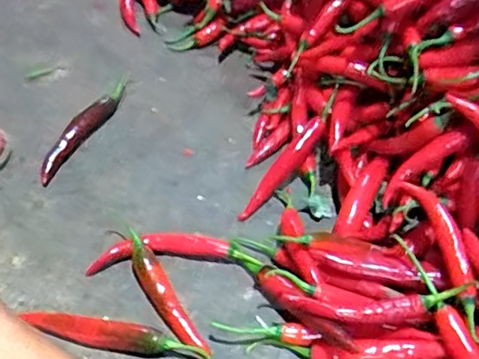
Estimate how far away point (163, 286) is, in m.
0.42
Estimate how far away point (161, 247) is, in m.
0.44
